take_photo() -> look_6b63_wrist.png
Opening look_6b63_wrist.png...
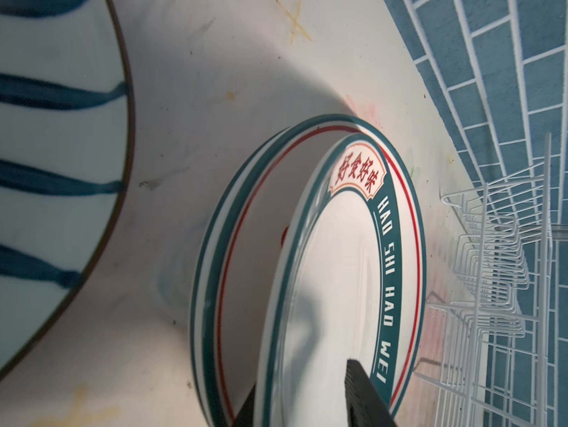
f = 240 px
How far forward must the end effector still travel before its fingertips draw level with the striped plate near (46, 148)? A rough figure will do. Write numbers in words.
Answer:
Eighteen millimetres
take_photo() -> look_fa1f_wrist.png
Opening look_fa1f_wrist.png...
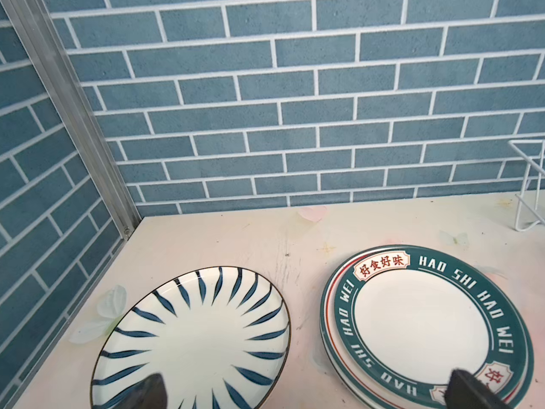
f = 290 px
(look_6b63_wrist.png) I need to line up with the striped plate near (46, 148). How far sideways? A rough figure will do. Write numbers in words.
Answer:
Eighty-two millimetres left
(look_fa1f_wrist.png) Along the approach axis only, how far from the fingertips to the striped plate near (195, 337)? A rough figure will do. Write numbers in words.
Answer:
One hundred eighty millimetres
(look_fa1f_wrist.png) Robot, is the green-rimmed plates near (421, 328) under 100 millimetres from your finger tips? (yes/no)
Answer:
No
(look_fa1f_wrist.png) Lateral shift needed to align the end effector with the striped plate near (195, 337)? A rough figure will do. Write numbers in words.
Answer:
One hundred twenty-five millimetres left
